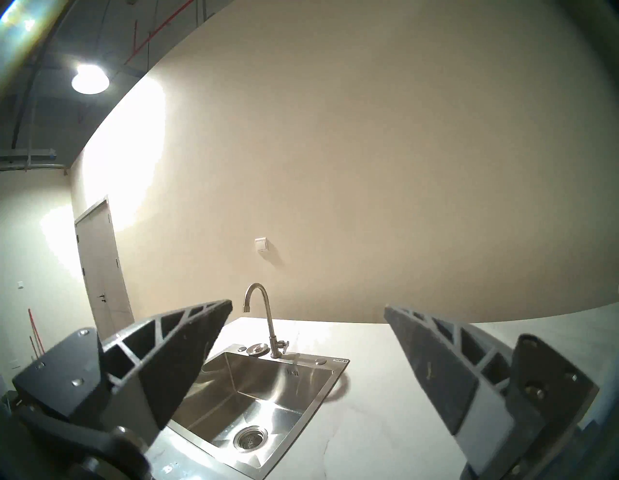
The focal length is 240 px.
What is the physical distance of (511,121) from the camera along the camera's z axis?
0.808 meters

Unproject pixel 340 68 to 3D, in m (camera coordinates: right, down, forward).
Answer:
(0.162, -0.842, 1.077)

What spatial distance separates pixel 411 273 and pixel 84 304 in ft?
14.033

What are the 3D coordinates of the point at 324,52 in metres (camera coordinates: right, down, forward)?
(0.083, -0.953, 1.098)

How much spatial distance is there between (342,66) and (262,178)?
0.713 m

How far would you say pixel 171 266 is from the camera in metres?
1.810

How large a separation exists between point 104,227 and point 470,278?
3.286 metres

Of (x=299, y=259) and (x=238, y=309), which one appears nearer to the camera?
(x=299, y=259)

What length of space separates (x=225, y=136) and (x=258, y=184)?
0.399 metres

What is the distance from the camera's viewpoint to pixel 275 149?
1.283m

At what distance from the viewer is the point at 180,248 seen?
5.666ft

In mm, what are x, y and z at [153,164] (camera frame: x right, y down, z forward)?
(-1253, -601, 1769)

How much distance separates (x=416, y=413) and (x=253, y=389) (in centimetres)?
63.8

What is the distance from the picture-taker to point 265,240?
1383mm

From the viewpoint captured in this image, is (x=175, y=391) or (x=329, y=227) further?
(x=329, y=227)

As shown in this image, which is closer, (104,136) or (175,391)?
(175,391)

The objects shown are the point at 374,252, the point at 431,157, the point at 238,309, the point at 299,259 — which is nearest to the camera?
the point at 431,157

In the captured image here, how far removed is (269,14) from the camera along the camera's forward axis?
1186 mm

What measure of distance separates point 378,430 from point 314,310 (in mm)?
868

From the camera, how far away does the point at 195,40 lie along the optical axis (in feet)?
4.760

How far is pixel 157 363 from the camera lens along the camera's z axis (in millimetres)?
67

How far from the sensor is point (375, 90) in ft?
3.370

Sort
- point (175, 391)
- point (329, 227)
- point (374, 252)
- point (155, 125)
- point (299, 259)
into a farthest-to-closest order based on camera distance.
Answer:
point (155, 125) > point (299, 259) > point (329, 227) > point (374, 252) > point (175, 391)
